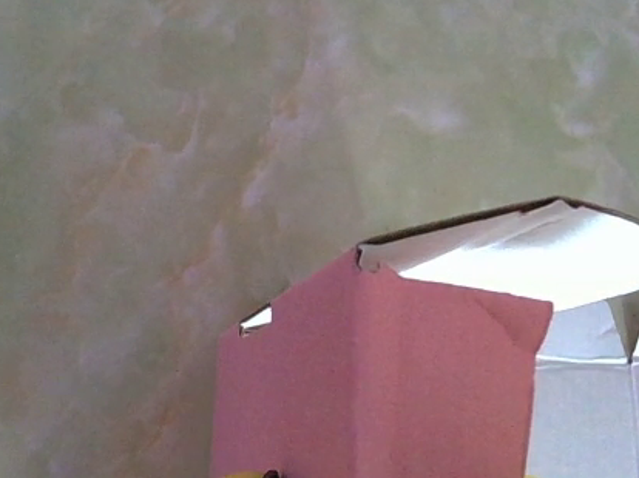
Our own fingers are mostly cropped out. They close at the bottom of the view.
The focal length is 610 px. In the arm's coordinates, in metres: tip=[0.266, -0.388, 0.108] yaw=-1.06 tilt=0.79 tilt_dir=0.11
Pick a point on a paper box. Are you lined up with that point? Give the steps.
Paper box: at (378, 384)
Spot straight below the gripper: (380, 466)
Gap right in the image ~ -0.012 m
Gap up in the image ~ 0.012 m
Image right, in the arm's axes = (cos(yaw), sin(yaw)) = (cos(-1.06), sin(-1.06)) = (0.489, -0.872)
Image up, in the arm's axes = (-sin(yaw), cos(yaw)) = (0.872, 0.489)
Move = gap right * image right + gap up * image up = -0.012 * (0.489, -0.872) + 0.012 * (0.872, 0.489) = (0.005, 0.016) m
Target = tip + move = (0.266, -0.388) + (0.005, 0.016) = (0.271, -0.372) m
Length of the move = sqrt(0.005**2 + 0.016**2) = 0.017 m
Lined up (within 0.02 m)? 0.017 < 0.02, so yes
